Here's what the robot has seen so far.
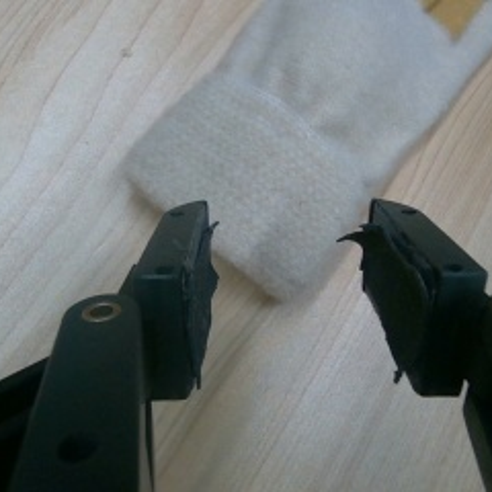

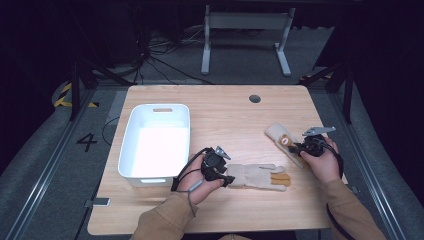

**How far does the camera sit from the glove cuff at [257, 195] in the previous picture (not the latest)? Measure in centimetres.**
14.6

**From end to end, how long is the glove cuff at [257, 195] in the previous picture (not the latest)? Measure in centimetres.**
7.2

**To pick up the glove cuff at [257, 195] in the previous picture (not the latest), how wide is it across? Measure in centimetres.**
4.4

